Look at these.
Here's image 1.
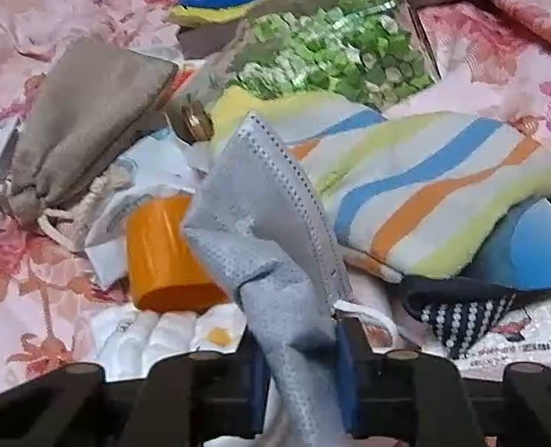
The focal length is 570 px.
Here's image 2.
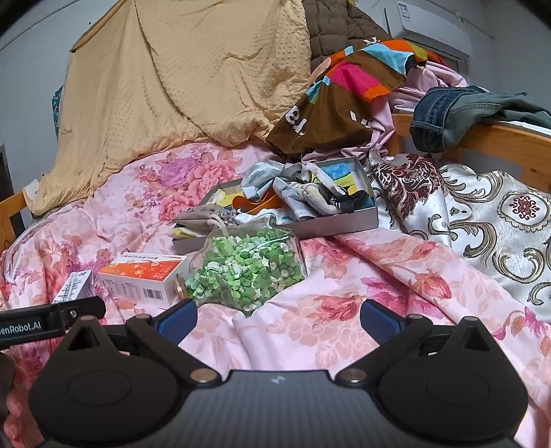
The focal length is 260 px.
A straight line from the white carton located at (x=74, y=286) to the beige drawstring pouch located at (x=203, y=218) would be 0.253 meters long.
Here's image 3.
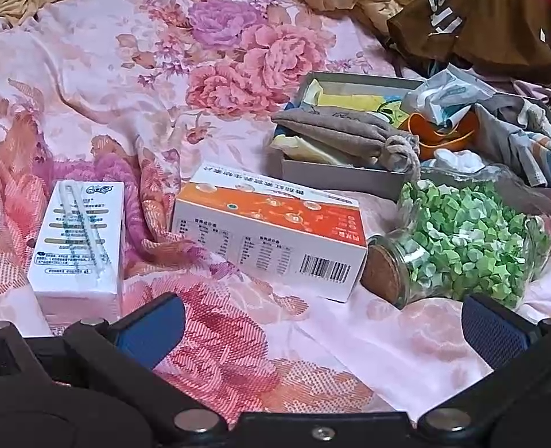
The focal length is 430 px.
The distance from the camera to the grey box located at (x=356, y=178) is 0.393 meters.
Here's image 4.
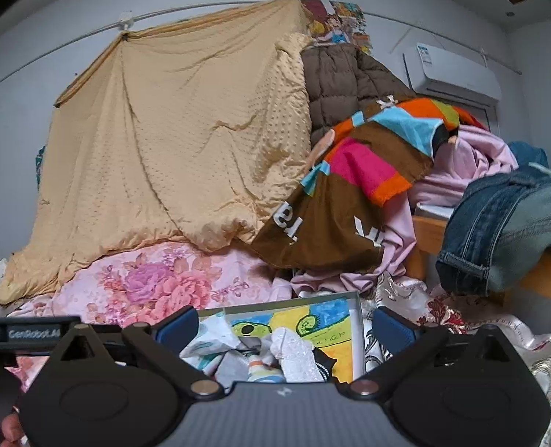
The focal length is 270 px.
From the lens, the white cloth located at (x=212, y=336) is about 0.296 meters away.
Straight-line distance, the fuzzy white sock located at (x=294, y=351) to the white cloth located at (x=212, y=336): 0.099 meters.
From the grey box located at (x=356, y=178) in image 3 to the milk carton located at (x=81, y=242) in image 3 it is 0.254 meters.
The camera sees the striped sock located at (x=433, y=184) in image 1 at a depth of 0.225 meters.
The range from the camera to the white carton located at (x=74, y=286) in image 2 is 0.301 meters.
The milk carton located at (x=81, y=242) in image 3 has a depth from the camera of 0.233 meters.
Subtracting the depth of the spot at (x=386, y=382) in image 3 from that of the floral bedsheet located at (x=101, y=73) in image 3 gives 0.279 meters.
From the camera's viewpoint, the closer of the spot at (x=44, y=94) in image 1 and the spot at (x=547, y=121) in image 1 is the spot at (x=547, y=121) in image 1.
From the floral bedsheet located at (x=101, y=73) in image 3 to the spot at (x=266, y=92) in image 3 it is 0.241 meters.
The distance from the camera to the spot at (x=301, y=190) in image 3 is 0.325 meters.
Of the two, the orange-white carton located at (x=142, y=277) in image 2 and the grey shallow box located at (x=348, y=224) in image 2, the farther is the grey shallow box.
